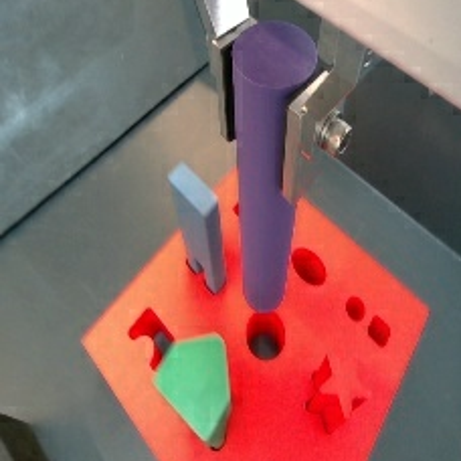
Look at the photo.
Does the green peg at pixel (x=197, y=389) have a width larger than 2 cm? Reply YES or NO. YES
What's the camera's distance to the green peg at pixel (x=197, y=389)? Report lengths in centimetres. No need to be exact. approx. 17 cm
